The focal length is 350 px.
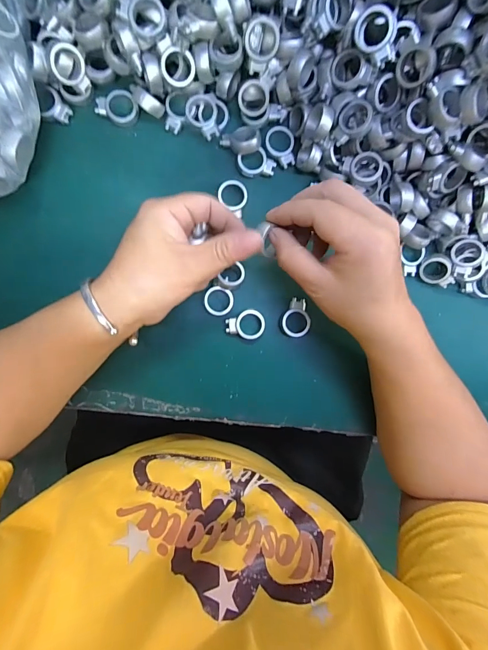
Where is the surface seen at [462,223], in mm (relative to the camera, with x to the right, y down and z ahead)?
(189, -88, 299)

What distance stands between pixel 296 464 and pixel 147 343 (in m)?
0.268

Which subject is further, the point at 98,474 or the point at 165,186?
the point at 165,186

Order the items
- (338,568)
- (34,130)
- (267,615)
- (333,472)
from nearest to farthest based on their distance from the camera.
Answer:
(267,615), (338,568), (34,130), (333,472)

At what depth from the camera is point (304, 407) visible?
323 millimetres

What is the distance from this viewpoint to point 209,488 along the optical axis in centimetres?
26.1

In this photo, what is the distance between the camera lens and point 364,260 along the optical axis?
20.7 centimetres

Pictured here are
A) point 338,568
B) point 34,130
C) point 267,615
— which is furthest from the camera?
point 34,130

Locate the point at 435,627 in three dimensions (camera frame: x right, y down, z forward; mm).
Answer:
(105, 166, 190)

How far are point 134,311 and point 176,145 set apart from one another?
6.48 inches

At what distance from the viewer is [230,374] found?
1.024 feet

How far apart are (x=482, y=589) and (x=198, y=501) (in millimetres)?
184

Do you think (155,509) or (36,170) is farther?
(36,170)

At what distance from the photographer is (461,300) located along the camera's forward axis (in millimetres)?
331

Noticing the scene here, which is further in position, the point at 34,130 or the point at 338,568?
the point at 34,130

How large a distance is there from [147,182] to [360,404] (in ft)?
0.909

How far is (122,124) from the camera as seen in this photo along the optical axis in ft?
0.944

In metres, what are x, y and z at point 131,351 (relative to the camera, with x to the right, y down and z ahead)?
(-0.098, 0.023, 0.302)

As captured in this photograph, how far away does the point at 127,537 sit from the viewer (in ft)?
0.654

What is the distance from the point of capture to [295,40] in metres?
0.263

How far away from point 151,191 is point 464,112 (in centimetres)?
24.9

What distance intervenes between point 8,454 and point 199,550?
0.160 m

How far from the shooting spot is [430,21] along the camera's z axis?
24.7 centimetres
